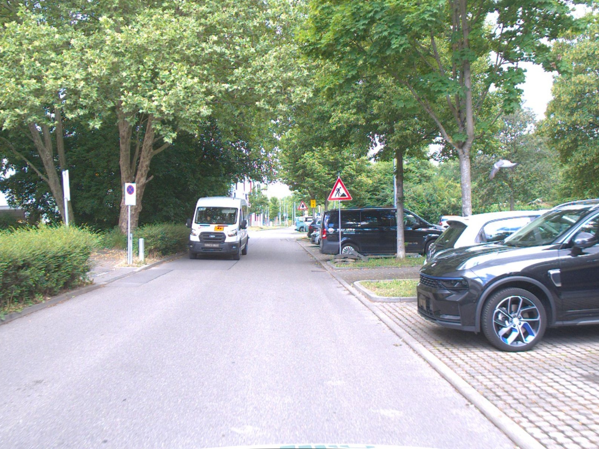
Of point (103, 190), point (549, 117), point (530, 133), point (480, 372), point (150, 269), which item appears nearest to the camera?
point (480, 372)

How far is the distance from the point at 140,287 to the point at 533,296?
31.0 ft

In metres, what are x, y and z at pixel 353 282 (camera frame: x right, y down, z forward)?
(1.31, 1.34, 14.68)

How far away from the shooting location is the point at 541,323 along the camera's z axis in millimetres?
6943

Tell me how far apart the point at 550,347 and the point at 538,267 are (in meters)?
0.92

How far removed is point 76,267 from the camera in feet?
40.2

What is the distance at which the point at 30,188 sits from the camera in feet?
113

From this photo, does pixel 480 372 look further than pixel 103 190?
No

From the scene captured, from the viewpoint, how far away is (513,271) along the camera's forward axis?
22.6 ft

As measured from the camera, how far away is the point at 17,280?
980cm

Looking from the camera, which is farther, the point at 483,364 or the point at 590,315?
the point at 590,315

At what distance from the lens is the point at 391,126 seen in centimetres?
1881

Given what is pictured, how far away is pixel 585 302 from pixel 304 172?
141 ft

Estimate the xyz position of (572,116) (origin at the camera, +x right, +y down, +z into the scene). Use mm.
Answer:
(17106, -6462, 37898)

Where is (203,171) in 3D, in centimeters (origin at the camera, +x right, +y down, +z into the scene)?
(-572, -304, 3596)

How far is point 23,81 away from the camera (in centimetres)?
1830

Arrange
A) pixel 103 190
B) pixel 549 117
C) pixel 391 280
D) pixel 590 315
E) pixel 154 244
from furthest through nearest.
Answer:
pixel 549 117, pixel 103 190, pixel 154 244, pixel 391 280, pixel 590 315

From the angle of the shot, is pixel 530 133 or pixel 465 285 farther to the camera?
pixel 530 133

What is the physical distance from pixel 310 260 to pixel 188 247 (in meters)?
7.84

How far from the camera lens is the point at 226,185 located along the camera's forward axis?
40.3 metres

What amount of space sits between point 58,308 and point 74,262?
1.49 meters

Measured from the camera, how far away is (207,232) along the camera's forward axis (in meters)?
23.6

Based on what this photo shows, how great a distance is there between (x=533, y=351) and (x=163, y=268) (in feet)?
46.5
